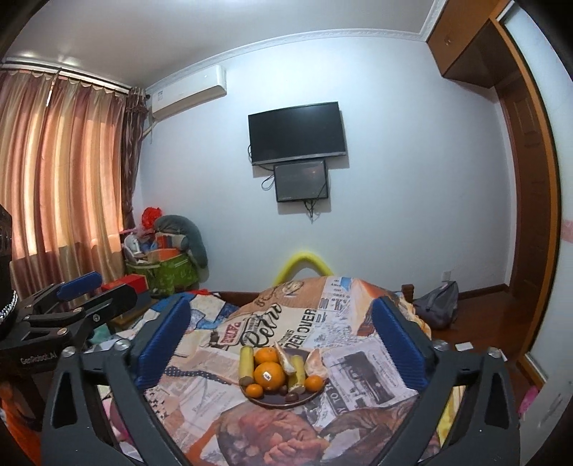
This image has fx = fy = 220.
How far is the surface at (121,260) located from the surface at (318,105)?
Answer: It comes to 2.11 m.
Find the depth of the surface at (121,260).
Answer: That's 1.62 m.
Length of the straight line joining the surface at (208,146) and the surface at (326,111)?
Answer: 1.05 m or so.
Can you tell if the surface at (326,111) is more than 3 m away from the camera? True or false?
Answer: false
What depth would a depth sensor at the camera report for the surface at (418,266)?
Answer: Looks like 1.56 m.
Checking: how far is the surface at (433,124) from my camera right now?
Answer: Its depth is about 1.32 m.
